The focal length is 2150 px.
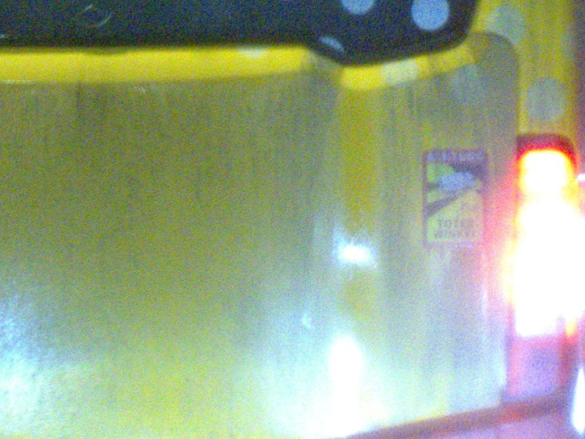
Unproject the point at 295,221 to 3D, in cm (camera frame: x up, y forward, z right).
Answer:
(-1, 535, 1)

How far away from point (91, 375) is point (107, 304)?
0.59ft

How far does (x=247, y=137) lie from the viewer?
5.38 meters

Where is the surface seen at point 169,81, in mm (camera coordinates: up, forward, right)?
(340, 5348, -307)

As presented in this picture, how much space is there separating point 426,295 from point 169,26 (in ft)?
3.04

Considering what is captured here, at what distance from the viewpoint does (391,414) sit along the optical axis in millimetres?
5389

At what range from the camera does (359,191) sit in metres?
5.35

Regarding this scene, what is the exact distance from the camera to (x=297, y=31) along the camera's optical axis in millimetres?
5348

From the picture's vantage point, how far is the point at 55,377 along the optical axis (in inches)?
210

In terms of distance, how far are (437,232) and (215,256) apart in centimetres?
56

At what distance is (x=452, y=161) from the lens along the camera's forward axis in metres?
5.41

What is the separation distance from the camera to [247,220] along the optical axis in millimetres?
5347

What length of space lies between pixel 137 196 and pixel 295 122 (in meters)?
0.44

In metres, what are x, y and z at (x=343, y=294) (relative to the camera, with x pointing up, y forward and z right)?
(-0.19, 5.39, 0.13)

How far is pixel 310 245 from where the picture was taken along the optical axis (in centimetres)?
535

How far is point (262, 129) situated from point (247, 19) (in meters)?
0.28

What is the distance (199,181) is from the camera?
534 cm

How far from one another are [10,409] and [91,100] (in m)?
0.79
